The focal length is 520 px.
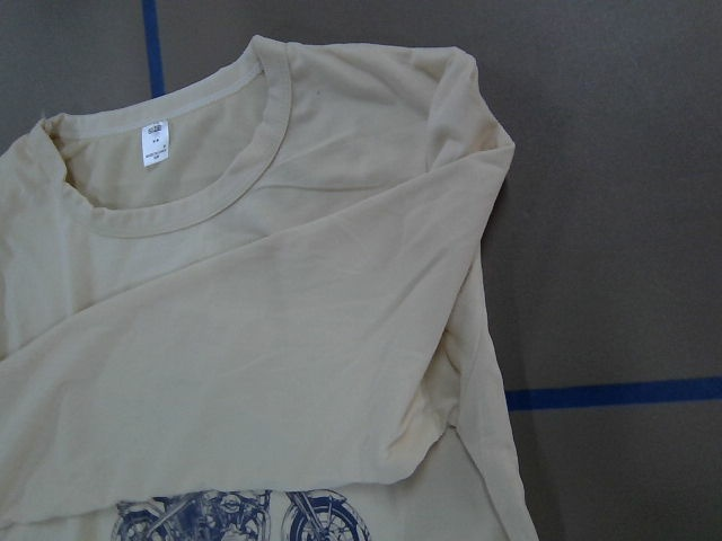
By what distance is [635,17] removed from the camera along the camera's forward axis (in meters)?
0.241

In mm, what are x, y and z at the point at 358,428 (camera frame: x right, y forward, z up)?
(-2, 265, -81)

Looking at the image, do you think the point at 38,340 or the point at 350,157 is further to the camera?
the point at 38,340

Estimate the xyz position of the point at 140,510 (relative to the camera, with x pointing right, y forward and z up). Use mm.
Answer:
(-137, 320, -149)

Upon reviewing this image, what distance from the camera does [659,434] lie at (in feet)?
0.769

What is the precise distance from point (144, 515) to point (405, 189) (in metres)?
0.253

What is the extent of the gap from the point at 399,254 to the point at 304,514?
149 millimetres

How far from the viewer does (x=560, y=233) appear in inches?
9.82

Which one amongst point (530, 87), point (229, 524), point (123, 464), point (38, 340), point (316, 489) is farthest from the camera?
point (38, 340)

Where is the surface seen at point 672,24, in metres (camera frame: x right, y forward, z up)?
(0.141, 0.236, 0.112)

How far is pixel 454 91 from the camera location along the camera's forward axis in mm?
241

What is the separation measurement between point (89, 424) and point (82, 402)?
1.4 cm

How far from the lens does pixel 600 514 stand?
24.0 centimetres

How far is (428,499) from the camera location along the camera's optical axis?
26.0 cm

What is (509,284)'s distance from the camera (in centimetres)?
25.6

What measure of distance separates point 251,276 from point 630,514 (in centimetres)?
22.3

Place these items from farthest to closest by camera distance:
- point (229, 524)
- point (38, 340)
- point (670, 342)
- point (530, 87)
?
point (38, 340), point (229, 524), point (530, 87), point (670, 342)

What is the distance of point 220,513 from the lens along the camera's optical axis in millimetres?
299

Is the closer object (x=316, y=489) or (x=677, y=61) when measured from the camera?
(x=677, y=61)

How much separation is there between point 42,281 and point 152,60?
6.49 inches

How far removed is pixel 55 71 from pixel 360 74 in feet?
0.730

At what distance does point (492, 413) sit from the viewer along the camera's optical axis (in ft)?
0.806

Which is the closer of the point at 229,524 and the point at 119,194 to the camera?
the point at 229,524
